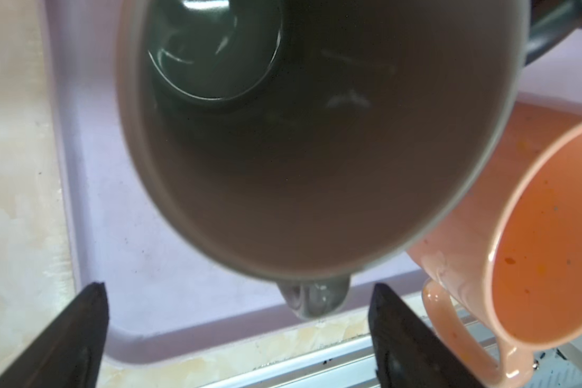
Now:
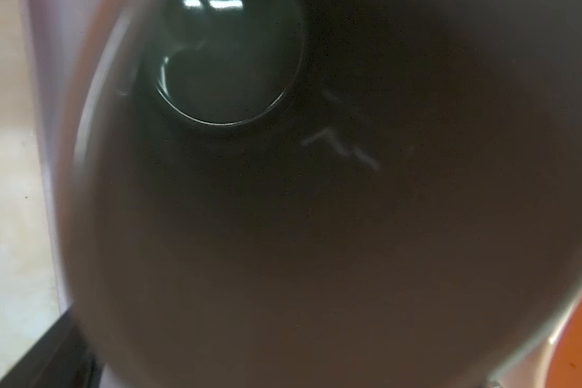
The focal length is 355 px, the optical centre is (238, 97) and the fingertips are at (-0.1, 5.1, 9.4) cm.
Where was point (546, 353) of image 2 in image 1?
[488, 266]
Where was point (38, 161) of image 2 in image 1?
[52, 137]
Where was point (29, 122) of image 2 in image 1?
[43, 102]
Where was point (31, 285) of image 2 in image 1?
[44, 257]
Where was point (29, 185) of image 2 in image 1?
[43, 161]
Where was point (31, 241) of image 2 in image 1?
[45, 215]
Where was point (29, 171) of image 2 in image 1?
[43, 148]
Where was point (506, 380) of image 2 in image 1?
[465, 297]
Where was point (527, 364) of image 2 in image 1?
[477, 275]
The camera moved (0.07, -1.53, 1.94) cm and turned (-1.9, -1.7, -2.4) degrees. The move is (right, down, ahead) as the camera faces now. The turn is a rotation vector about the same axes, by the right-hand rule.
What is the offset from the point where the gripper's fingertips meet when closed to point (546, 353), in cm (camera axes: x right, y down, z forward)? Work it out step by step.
In image 1: (488, 266)
Lens distortion: small
With the camera's turn undone = (488, 266) rotated by (1.9, 1.7, 2.4) degrees = (493, 266)
Disparity in y = 266 - 353 = -87 px
Pixels from centre = 266 - 97 = 169 px
Depth = (focal length × move down - pixels from centre × move ahead) / disparity = (355 × (-1.53) - 169 × 1.94) / (-87) = (-543.15 - 327.86) / (-87) = -871.01 / (-87) = 10.0 cm
Right of the camera ≈ 8.7 cm
Down from the camera ≈ 6.8 cm
Offset = (right, down, depth) - fingertips = (8.7, 6.8, 10.0) - (-0.1, 5.1, 9.4) = (8.8, 1.7, 0.6) cm
Is that point where the fingertips would close? no
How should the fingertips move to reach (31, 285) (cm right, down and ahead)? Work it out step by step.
In image 1: (44, 257)
Lens distortion: small
With the camera's turn undone = (44, 257) rotated by (1.9, 1.7, 2.4) degrees = (54, 233)
Disparity in y = 233 - 285 = -52 px
Pixels from centre = 233 - 97 = 136 px
Depth = (focal length × move down - pixels from centre × move ahead) / disparity = (355 × (-1.53) - 136 × 1.94) / (-52) = (-543.15 - 263.84) / (-52) = -806.99 / (-52) = 15.5 cm
Right of the camera ≈ -9.0 cm
Down from the camera ≈ 7.7 cm
Offset = (right, down, depth) - fingertips = (-9.0, 7.7, 15.5) - (-0.1, 5.1, 9.4) = (-8.9, 2.6, 6.1) cm
Is that point where the fingertips would close? no
